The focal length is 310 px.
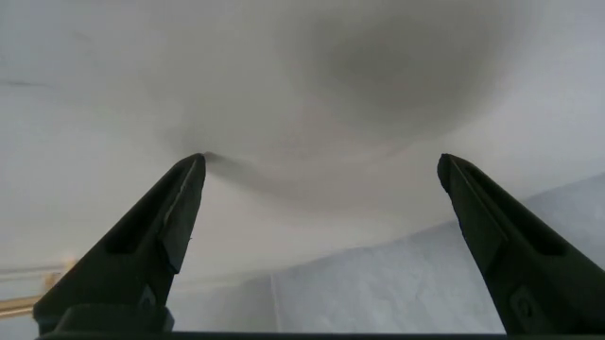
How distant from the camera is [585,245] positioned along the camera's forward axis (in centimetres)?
46.1

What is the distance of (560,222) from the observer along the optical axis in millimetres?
488

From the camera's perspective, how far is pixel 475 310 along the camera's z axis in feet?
1.851

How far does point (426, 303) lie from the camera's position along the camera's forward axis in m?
0.631
